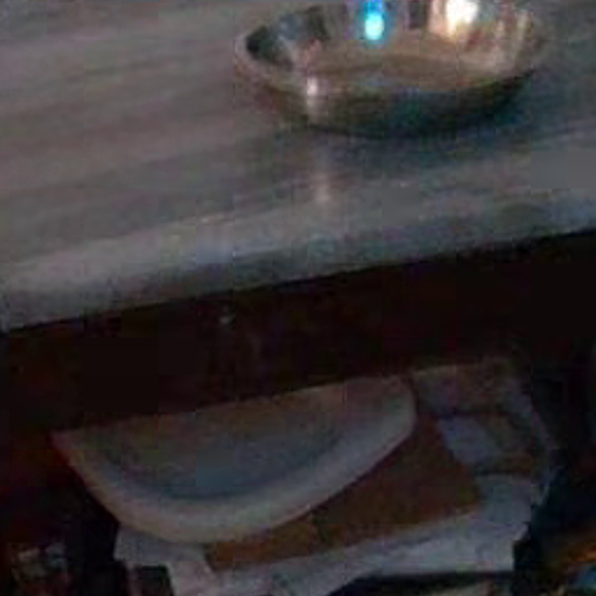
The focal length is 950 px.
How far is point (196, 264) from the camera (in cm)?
33.8
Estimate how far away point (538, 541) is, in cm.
88.9
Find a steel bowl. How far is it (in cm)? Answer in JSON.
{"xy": [385, 66], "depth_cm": 45.5}
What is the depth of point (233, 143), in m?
0.412
